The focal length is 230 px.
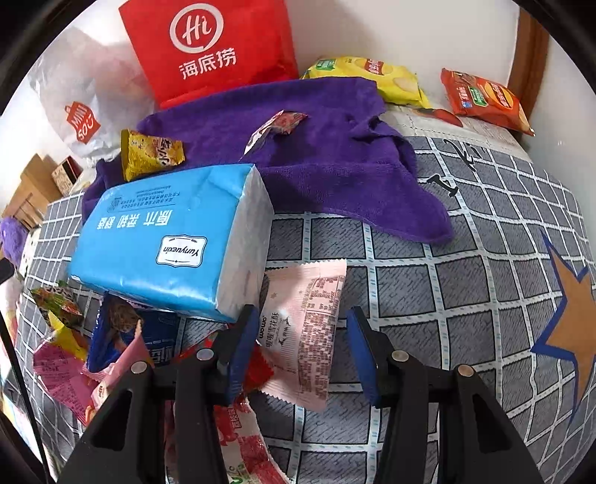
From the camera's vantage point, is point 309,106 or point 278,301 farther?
point 309,106

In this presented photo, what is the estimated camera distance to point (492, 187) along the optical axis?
165mm

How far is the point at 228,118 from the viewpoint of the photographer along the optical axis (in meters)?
0.264

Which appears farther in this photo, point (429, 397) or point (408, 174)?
point (408, 174)

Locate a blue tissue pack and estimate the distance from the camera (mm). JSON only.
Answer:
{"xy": [167, 238], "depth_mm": 101}

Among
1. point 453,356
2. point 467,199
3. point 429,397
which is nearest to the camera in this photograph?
point 429,397

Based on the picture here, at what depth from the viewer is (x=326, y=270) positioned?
117 mm

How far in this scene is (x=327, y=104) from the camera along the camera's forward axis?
244mm

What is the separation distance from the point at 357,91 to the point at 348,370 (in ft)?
0.920

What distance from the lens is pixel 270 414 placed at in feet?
0.350

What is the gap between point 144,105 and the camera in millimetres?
267

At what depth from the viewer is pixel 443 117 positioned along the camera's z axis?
9.57 inches

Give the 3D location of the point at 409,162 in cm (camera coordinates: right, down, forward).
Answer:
(8.5, -7.3, 16.0)

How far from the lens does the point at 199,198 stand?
0.362 feet

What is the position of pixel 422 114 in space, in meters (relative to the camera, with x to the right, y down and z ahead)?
(0.166, -0.194, 0.245)

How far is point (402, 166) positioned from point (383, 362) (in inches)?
4.75

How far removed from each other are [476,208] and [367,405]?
0.570 feet

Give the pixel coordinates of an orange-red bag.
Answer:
(484, 101)

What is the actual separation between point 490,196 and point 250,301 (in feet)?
0.740

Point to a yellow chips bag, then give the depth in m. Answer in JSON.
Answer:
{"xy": [372, 78], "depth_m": 0.241}

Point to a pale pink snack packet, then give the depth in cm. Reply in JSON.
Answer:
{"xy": [316, 289], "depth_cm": 11.2}
